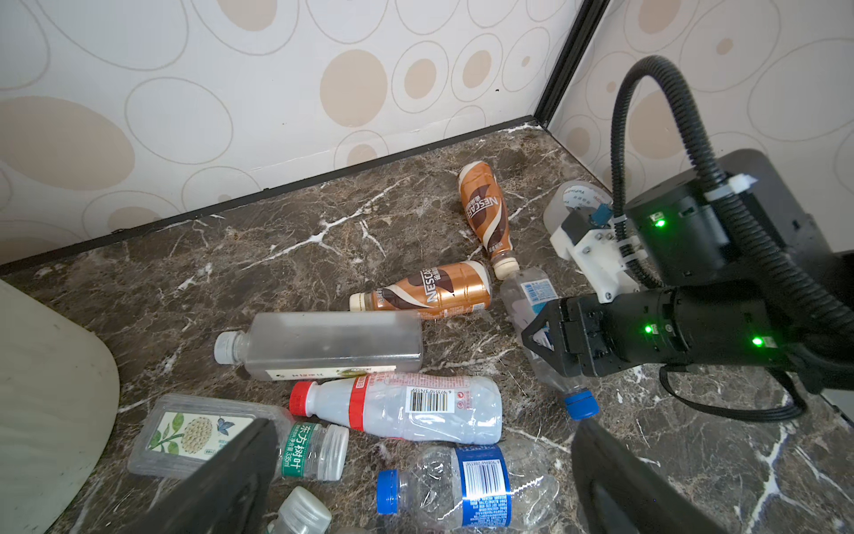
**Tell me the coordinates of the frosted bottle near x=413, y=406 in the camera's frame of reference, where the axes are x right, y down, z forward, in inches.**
(-0.4, 4.7, 10.8)

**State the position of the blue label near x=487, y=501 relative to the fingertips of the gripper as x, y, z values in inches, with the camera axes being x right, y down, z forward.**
(2.1, 5.1, 6.0)

